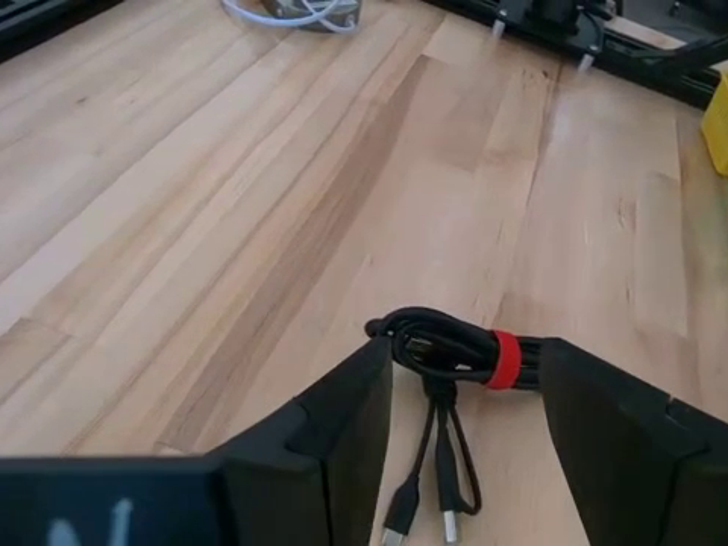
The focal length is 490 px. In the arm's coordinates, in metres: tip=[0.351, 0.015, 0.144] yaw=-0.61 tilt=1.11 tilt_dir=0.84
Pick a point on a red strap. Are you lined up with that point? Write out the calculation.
Red strap: pixel (510, 357)
Spot straight below the gripper: (367, 543)
Offset right in the image: about 0.061 m
Offset up in the image: about 0.082 m
Image right, in the arm's axes = (cos(yaw), sin(yaw)) = (cos(-0.61), sin(-0.61)) = (0.820, -0.573)
Image up, in the arm's axes = (-sin(yaw), cos(yaw)) = (0.573, 0.820)
Move = offset right * image right + offset up * image up = 0.061 * (0.820, -0.573) + 0.082 * (0.573, 0.820) = (0.097, 0.032) m
New position = tip + move = (0.351, 0.015) + (0.097, 0.032) = (0.448, 0.047) m
Distance to move = sqrt(0.097^2 + 0.032^2) = 0.102 m
Lined up (within 0.02 m)? 0.102 >= 0.02, so no
